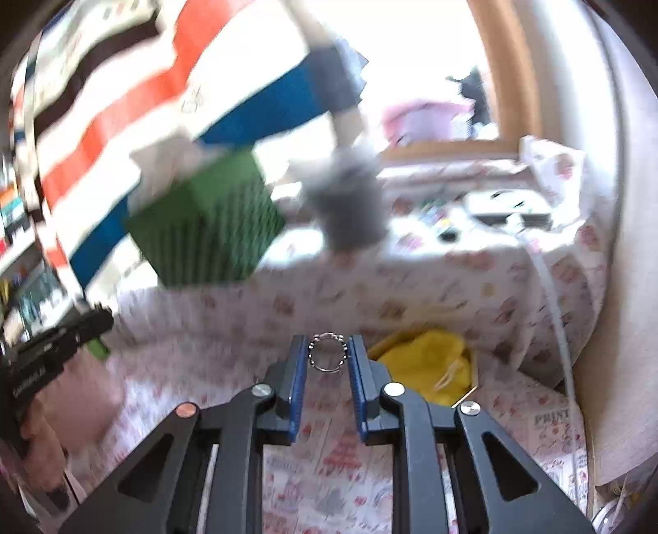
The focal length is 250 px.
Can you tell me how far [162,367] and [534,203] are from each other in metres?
0.638

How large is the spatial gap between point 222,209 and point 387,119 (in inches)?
10.55

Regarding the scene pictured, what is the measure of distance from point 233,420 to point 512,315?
286mm

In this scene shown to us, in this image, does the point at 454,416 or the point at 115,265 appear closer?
the point at 454,416

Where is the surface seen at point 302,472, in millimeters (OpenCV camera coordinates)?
(-26, 203, 203)

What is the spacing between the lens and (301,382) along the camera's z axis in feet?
0.278

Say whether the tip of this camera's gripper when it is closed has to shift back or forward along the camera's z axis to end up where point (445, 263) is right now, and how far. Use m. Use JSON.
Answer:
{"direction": "forward", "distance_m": 0.080}

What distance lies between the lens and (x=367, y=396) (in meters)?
0.073

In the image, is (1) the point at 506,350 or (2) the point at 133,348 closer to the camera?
(1) the point at 506,350

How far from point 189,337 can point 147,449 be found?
1.568 feet

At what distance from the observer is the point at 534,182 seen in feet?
0.699

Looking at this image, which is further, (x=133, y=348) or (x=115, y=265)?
(x=133, y=348)

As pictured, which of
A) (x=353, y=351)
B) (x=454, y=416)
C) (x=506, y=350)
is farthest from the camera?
(x=506, y=350)

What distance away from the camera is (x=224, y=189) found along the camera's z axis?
246 millimetres

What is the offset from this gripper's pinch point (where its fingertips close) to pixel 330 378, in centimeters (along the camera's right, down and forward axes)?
(0.2, 9.1, 17.1)

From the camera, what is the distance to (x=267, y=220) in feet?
1.055

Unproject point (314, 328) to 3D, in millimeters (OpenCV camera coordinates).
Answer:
(-17, 67, 324)

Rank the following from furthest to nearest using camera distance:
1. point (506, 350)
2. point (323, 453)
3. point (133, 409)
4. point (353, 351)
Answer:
point (133, 409) > point (506, 350) > point (323, 453) > point (353, 351)

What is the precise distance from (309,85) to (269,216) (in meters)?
0.186

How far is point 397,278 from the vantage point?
0.763 feet

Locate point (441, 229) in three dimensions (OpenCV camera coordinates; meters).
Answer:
(0.109, -0.045, 0.220)

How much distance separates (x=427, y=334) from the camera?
0.259 meters

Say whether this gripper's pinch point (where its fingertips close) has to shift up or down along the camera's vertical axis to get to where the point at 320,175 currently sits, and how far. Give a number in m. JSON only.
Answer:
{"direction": "up", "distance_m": 0.127}

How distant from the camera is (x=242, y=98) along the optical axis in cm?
21.1

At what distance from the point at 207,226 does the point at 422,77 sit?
35.5cm

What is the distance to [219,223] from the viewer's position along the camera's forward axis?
23.8 cm

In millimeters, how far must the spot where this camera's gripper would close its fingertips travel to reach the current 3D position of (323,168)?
151
